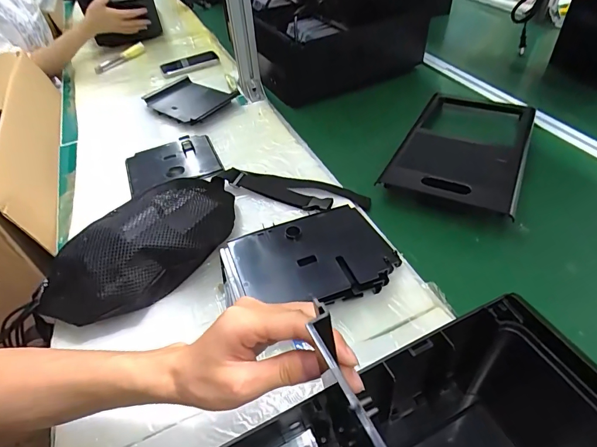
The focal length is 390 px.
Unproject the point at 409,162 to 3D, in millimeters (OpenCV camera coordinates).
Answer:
(184, -102, 642)

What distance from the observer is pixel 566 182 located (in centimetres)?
58.0

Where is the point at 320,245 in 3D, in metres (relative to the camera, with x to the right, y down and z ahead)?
(0.027, 0.027, 0.469)

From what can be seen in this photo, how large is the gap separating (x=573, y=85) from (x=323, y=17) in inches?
24.95

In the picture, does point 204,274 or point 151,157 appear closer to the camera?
point 204,274

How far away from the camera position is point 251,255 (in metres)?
0.47

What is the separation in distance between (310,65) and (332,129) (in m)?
0.15

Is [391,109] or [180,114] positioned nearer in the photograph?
[180,114]

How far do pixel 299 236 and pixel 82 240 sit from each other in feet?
0.84

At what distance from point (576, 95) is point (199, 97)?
904 millimetres

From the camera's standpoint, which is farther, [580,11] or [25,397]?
[580,11]

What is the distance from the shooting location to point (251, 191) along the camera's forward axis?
0.62 meters

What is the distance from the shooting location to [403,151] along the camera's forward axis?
2.075 feet

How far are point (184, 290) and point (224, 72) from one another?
0.65 m

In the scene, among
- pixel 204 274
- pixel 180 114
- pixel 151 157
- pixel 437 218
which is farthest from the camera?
pixel 180 114

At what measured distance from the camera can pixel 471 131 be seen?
0.80 m

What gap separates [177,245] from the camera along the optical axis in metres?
0.47

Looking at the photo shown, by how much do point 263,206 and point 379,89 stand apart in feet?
1.57

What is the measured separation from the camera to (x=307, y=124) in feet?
2.92

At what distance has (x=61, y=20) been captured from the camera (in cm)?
142.1

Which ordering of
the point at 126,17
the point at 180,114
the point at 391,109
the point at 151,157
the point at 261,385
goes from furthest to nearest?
1. the point at 126,17
2. the point at 391,109
3. the point at 180,114
4. the point at 151,157
5. the point at 261,385

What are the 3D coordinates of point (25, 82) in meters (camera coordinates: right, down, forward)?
(-0.672, -0.347, 0.950)

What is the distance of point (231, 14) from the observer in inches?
29.46
